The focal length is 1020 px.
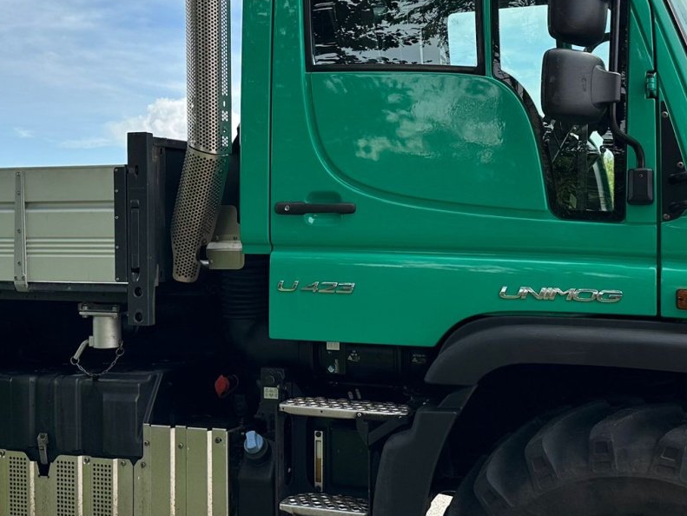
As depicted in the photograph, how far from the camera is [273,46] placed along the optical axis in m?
3.52

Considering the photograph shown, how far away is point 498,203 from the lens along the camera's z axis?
331cm

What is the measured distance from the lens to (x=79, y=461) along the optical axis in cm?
390

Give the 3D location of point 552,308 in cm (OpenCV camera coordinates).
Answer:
(66, 16, 326)

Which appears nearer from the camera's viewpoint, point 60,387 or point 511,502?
point 511,502

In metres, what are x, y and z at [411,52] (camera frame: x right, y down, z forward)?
(0.23, -0.69, 3.39)

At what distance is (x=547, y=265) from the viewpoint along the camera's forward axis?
3265 millimetres

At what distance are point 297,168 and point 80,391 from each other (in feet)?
4.16

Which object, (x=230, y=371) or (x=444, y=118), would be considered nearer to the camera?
(x=444, y=118)

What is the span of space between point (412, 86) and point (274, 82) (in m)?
0.49

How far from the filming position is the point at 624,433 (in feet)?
10.1

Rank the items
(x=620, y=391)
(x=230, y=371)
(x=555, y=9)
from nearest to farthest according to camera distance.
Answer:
(x=555, y=9), (x=620, y=391), (x=230, y=371)

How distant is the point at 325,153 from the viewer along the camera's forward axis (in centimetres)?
347

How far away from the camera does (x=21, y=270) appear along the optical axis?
12.5ft

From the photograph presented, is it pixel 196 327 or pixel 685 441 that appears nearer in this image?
pixel 685 441

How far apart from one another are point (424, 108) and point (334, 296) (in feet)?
2.30

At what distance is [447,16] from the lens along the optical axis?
334 cm

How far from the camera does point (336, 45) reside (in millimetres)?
3485

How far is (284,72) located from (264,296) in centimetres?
87

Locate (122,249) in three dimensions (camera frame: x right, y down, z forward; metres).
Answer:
(-0.80, -0.03, 3.65)

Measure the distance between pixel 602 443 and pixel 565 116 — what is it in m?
0.97

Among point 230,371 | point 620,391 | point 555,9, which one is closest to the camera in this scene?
point 555,9

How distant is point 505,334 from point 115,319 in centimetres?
147
